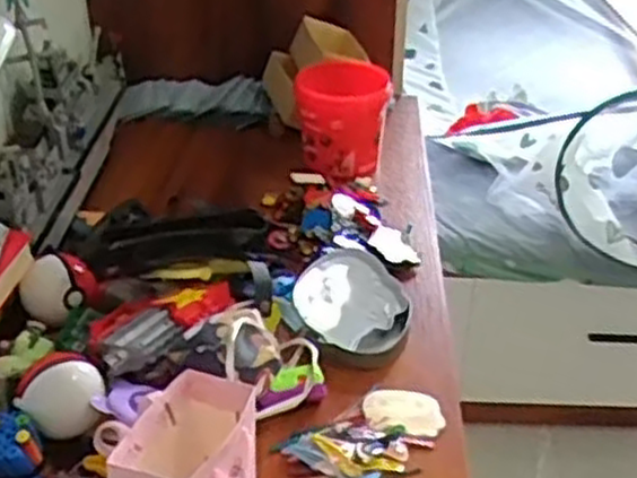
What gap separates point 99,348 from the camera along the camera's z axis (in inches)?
31.99

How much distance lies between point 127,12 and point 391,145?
503 mm

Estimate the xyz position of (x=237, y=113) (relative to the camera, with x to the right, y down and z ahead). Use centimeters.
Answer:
(-12.7, -19.7, 138.3)

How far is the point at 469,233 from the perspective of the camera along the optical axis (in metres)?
1.687

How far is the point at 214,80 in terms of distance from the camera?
1515 mm

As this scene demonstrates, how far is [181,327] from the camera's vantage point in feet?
2.756

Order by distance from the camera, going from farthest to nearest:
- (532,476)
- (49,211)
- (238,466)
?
(532,476) > (49,211) > (238,466)

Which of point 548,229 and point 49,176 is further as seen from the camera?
point 548,229

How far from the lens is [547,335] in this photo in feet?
5.766

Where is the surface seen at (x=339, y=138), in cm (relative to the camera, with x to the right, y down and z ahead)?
(2.9, -14.0, 122.5)

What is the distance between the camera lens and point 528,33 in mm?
2458

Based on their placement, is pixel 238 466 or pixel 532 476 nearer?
pixel 238 466

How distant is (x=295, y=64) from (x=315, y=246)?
1.372ft

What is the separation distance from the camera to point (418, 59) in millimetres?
2371

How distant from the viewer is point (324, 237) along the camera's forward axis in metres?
1.075

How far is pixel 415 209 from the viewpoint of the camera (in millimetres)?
1156

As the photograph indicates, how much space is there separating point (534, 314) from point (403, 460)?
1.005m

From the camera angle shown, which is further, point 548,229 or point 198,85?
point 548,229

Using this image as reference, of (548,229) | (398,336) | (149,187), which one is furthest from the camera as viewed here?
(548,229)

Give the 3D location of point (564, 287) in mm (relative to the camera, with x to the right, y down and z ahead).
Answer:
(468, 93, 1667)

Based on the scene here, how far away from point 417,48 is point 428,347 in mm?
1661

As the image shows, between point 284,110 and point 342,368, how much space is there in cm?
58.7

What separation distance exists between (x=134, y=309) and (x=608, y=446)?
1.309m
